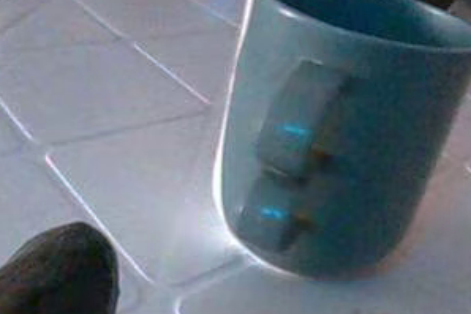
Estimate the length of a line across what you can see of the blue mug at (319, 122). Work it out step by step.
Real size ≈ 7.1 cm
Edge pixels: (233, 88), (432, 168)
Apparent size = √((432 − 233)² + (168 − 88)²) = 214 px
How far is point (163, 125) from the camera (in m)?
0.304
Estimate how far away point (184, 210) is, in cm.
24.6
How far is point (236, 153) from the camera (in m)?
0.212
